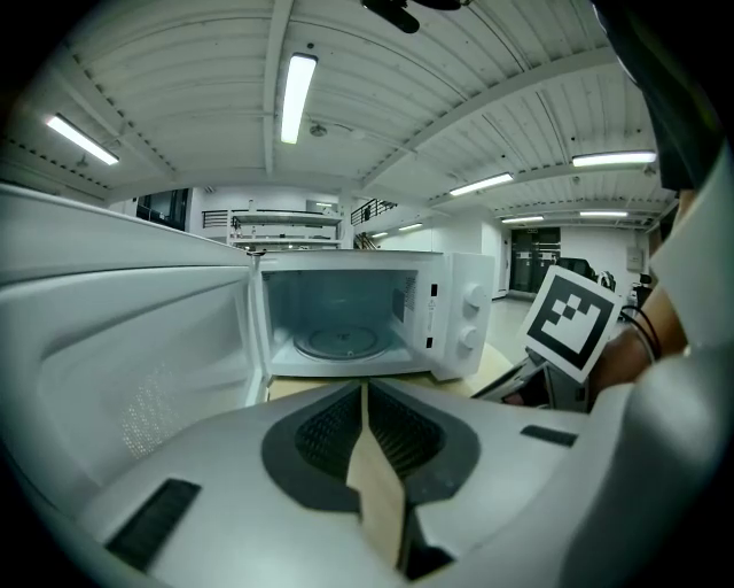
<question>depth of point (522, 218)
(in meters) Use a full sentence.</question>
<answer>Point (522, 218) appears at a camera distance of 3.875 meters.</answer>
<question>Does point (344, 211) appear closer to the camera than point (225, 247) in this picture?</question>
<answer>no</answer>
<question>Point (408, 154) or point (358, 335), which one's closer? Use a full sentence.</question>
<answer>Of point (358, 335) and point (408, 154), the one in front from the camera's view is point (358, 335).</answer>
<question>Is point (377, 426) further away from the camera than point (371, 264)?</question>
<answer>no</answer>
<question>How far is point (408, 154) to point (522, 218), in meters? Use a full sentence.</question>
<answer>The Euclidean distance from point (408, 154) to point (522, 218) measures 4.291 meters.</answer>
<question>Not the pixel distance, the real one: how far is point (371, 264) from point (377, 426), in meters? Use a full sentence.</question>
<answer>The estimated distance from point (377, 426) to point (371, 264) is 0.240 meters.</answer>
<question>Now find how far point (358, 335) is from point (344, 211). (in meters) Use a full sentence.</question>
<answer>The distance of point (344, 211) from point (358, 335) is about 3.383 meters.</answer>
